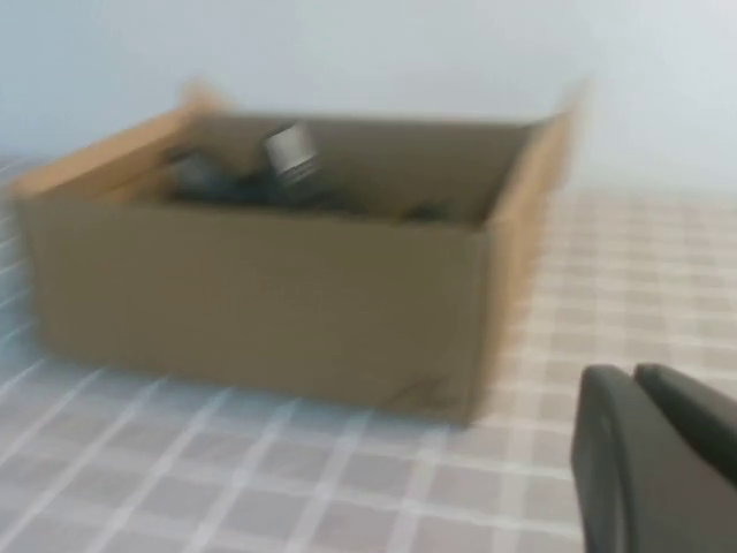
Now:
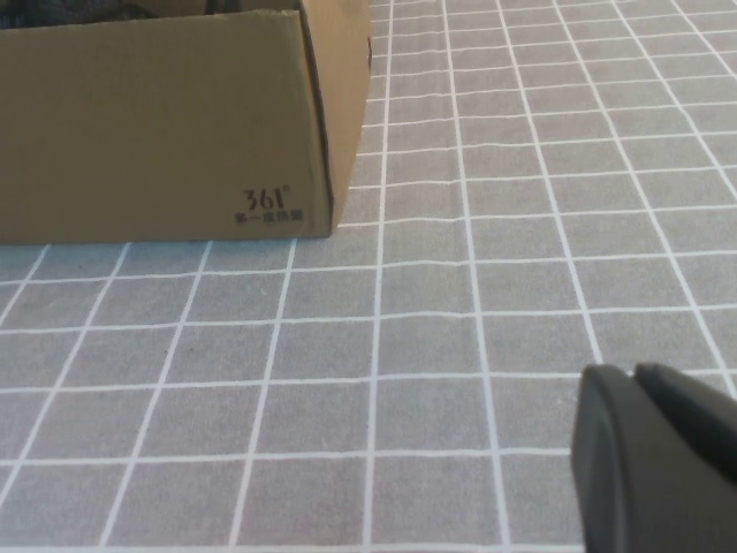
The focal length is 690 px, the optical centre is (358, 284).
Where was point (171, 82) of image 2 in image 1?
[356, 276]
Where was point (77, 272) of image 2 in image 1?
[231, 424]
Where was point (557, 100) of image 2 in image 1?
[708, 335]
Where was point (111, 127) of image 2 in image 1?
[294, 303]
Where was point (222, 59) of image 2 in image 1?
[406, 264]
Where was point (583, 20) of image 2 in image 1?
[735, 257]
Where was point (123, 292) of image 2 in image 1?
[270, 452]
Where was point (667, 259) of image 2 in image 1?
out of view
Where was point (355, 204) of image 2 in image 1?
[492, 403]
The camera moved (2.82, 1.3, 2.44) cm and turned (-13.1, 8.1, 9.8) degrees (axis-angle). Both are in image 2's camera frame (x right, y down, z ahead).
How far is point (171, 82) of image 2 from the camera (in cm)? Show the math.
Match in image 1: (356, 276)
Lens distortion: small
Corrected for the turn = (356, 276) rotated by (13.1, -8.1, -9.8) degrees = (241, 124)
Shift in x = 241 - 171 = 70 px
Pixels from centre = 241 - 358 = -117 px
Depth = (focal length * move right - pixels from centre * move ahead) / shift = (690 * 2.82 - (-117) * 2.44) / 70 = (1945.8 - (-285.48)) / 70 = 2231.28 / 70 = 31.9 cm
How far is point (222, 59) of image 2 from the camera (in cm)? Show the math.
Match in image 1: (406, 264)
Lens distortion: small
Corrected for the turn = (406, 264) rotated by (13.1, -8.1, -9.8) degrees = (290, 103)
Shift in x = 290 - 222 = 68 px
Pixels from centre = 290 - 358 = -68 px
Depth = (focal length * move right - pixels from centre * move ahead) / shift = (690 * 2.82 - (-68) * 2.44) / 68 = (1945.8 - (-165.92)) / 68 = 2111.72 / 68 = 31.1 cm
